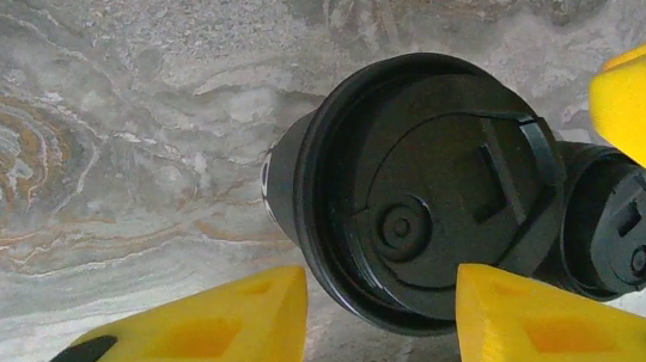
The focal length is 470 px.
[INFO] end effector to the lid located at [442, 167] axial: 2 in
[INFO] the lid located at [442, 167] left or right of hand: Right
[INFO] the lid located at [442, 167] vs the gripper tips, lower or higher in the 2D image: Higher
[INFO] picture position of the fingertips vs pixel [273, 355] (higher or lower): Higher
